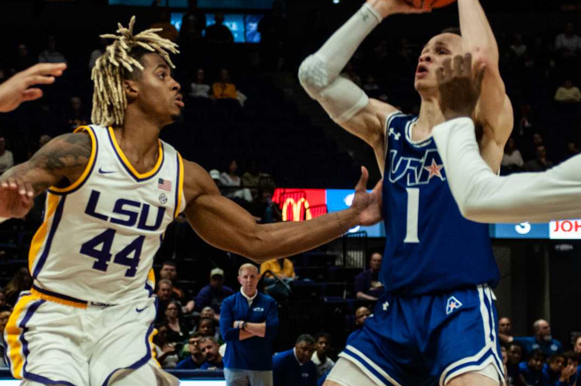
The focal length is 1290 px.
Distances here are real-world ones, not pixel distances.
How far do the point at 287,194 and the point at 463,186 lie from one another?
56.3 feet

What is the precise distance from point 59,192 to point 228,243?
2.64 ft

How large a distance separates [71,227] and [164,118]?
26.0 inches

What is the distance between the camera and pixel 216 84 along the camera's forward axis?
78.6 ft

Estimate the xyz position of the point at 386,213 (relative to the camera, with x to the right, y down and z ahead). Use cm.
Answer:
(41, 9, 564)

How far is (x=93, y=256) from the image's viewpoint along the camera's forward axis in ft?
17.0

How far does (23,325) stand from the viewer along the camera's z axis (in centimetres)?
524

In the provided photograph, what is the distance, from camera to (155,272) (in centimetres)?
1741

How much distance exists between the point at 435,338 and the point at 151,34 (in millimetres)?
1787

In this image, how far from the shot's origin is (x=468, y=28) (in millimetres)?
5352

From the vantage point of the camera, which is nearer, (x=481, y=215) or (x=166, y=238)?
(x=481, y=215)

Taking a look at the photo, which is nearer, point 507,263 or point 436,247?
point 436,247

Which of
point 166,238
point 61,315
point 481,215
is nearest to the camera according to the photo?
point 481,215

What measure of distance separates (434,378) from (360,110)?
50.1 inches

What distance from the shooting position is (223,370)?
13.8m

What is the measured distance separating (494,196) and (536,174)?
257 millimetres

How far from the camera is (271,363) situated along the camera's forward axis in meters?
13.4

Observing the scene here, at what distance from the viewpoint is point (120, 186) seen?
5.20 metres

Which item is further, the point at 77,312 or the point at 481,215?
the point at 77,312

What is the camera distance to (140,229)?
5243 millimetres

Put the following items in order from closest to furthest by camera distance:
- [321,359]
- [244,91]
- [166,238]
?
1. [321,359]
2. [166,238]
3. [244,91]

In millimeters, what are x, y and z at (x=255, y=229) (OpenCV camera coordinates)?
(-152, 158, 5619)

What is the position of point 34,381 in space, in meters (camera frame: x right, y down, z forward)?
(-1.00, 0.74, 5.00)
